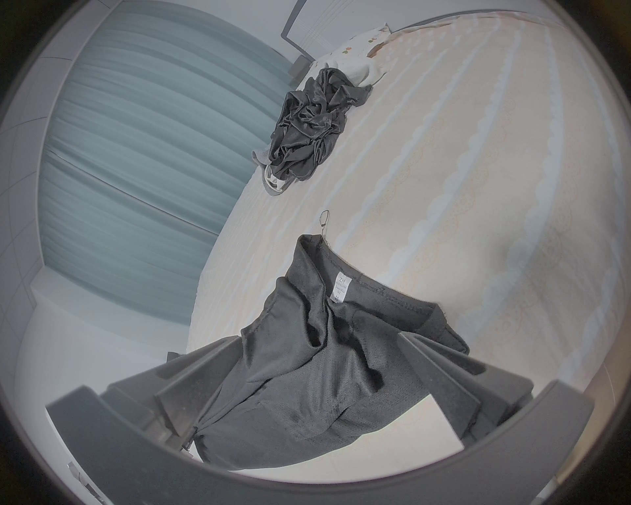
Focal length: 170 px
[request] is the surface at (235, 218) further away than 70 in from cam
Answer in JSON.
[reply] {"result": false}
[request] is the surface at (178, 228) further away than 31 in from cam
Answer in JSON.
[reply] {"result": true}
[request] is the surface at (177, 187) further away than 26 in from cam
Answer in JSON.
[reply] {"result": true}
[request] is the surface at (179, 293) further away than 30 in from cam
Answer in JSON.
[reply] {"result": true}
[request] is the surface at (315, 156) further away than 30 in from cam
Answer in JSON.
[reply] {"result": false}
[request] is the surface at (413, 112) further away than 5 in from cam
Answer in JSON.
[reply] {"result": true}
